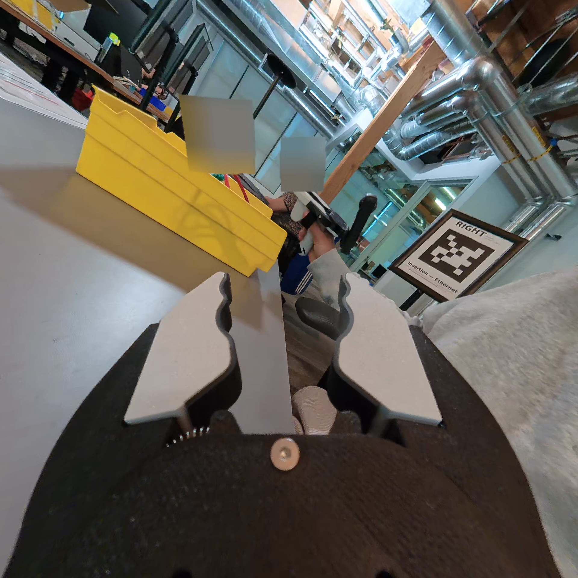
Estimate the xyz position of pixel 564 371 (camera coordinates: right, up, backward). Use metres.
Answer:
(0.246, -0.073, -0.217)

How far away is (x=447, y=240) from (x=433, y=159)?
13.061 feet

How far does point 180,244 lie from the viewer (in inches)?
13.45

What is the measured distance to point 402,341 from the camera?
0.081m

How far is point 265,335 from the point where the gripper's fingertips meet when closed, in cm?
16.9

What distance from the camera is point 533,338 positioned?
24.7 cm

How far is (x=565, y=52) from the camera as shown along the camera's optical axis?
83.53 inches

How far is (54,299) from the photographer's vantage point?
156mm

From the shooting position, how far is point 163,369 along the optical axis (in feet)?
0.237

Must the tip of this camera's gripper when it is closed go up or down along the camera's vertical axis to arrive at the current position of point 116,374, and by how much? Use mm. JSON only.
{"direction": "down", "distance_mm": 34}

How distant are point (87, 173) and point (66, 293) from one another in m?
0.234

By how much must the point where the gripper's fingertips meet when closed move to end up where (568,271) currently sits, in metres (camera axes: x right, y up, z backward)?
(0.331, 0.011, -0.142)

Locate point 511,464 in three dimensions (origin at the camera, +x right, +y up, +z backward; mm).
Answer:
(47, -37, -52)

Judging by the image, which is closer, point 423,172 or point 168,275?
point 168,275

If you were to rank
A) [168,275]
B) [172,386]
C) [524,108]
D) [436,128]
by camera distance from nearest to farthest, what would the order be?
[172,386]
[168,275]
[524,108]
[436,128]

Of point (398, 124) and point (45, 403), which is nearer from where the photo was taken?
point (45, 403)

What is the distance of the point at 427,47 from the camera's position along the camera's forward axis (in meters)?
2.487

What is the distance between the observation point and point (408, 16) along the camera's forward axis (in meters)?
1.988

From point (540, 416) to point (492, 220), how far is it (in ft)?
11.470

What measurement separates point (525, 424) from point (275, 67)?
3.586 meters

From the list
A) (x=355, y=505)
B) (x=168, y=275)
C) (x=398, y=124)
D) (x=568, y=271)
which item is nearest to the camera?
(x=355, y=505)

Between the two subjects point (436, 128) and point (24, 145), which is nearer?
point (24, 145)

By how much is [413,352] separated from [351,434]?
0.036 meters

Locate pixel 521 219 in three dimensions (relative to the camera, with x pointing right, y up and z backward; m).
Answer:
(2.425, 0.721, -2.532)

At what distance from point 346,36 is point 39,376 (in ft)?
17.603

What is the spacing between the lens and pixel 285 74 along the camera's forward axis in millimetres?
2718

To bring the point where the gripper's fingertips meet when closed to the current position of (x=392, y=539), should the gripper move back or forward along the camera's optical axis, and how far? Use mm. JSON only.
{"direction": "back", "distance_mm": 105}
